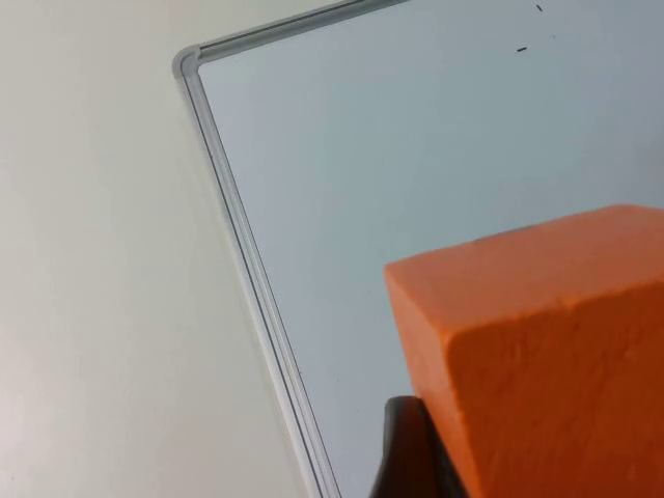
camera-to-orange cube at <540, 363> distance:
3.2 inches.
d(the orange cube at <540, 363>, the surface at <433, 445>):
0.8 inches.
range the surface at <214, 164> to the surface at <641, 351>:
15.5 inches.
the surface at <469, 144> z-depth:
17.6 inches.
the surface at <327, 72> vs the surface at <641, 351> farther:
The surface at <327, 72>.
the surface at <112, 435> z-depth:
15.0 inches.
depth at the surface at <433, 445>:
3.7 inches.
